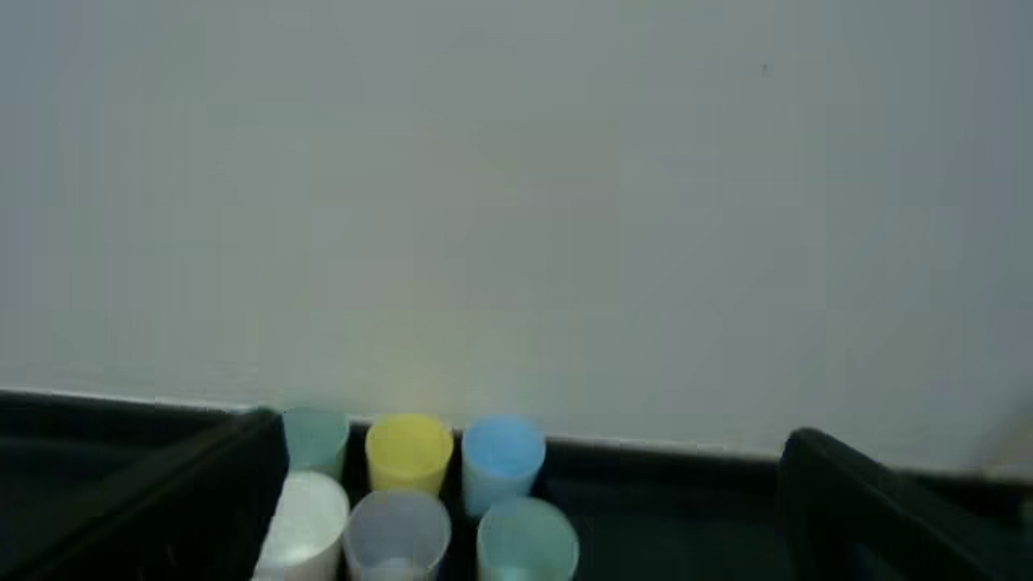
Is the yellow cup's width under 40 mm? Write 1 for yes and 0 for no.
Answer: 0
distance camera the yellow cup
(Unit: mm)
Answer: Depth: 495 mm.
